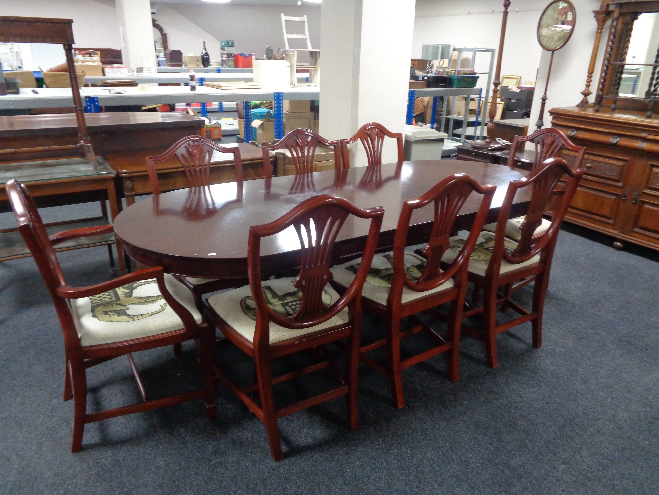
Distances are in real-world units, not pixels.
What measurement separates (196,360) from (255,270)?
0.99 metres

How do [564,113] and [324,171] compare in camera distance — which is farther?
[564,113]

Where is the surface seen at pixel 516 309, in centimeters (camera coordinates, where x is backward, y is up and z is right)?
(-244, -33, 100)

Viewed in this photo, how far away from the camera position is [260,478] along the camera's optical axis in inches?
61.7

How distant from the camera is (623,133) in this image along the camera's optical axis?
11.0 feet

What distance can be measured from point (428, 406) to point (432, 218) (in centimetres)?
79

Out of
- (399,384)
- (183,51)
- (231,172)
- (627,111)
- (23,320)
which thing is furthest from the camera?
(183,51)

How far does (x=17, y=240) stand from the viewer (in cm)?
259

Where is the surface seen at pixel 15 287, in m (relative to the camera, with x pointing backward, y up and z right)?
(-2.77, -0.24, -1.90)

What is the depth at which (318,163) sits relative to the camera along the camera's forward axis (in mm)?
3562

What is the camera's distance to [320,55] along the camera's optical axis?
3.81 m

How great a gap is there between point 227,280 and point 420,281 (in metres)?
0.88

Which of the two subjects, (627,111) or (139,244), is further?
(627,111)

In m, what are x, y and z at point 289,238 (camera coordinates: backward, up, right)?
(-1.62, 0.03, -0.14)

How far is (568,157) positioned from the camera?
3773mm

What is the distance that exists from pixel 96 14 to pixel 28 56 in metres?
1.84

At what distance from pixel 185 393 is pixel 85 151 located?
1.88 metres

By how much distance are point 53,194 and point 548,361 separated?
2799 mm

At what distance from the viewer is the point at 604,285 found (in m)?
2.96

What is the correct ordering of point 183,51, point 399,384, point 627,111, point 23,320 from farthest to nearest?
point 183,51 → point 627,111 → point 23,320 → point 399,384

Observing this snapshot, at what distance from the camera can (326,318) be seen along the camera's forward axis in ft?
5.13

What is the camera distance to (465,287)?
1987 mm

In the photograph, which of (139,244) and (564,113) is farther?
(564,113)
